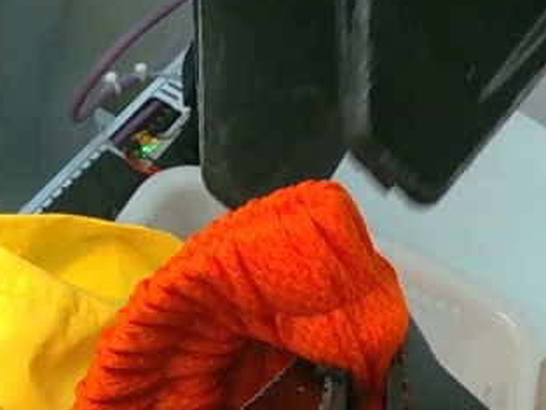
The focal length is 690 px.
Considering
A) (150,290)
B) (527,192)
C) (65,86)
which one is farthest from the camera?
(527,192)

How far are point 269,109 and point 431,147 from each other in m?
0.064

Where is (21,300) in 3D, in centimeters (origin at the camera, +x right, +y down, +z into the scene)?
(-9.4, 3.7, 27.3)

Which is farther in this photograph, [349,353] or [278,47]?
[278,47]

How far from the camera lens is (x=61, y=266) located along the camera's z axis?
1.211ft

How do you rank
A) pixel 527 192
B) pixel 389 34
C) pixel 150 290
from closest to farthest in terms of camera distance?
pixel 389 34, pixel 150 290, pixel 527 192

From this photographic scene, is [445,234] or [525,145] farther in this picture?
[525,145]

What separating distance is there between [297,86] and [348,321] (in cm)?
4.8

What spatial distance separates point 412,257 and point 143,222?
166mm

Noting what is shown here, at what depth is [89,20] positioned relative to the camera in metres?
0.629

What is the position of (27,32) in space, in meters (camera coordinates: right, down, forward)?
(-0.199, -0.140, 0.601)

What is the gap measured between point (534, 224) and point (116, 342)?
56.3 cm

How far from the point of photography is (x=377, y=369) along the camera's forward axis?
10.7cm

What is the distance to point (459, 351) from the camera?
439 millimetres

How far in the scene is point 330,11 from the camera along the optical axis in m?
0.134

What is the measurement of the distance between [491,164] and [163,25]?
0.333 m

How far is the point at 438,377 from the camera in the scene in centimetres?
10.0

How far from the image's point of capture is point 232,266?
113 mm

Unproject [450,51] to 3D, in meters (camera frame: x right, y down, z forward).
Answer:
(0.018, -0.016, 0.069)

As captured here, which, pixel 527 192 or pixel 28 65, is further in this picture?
pixel 527 192

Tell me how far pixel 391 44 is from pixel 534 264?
577mm

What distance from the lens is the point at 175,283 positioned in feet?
0.399

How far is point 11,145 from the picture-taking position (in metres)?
0.531
